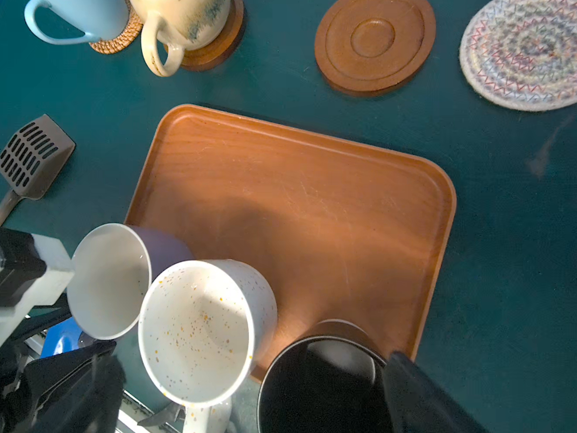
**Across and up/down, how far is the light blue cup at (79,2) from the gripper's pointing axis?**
left: 7.4 inches and up: 5.1 inches

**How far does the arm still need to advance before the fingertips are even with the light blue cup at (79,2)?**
roughly 13.3 inches

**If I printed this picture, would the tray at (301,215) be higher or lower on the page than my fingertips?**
higher

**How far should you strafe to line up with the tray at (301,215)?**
right: 2.2 inches

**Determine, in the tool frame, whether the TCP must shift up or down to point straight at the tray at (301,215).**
down

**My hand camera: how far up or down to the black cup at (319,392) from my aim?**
down: 6.1 inches

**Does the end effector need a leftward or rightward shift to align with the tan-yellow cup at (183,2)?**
left

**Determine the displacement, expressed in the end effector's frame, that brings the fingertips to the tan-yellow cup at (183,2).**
left: 2.1 inches, up: 4.8 inches and forward: 10.3 inches

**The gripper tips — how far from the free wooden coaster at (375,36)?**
roughly 12.2 inches

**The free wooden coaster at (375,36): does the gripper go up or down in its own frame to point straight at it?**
up

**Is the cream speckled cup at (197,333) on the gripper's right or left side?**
left

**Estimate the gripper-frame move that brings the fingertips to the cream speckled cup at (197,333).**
left: 1.7 inches, down: 5.5 inches and forward: 5.3 inches

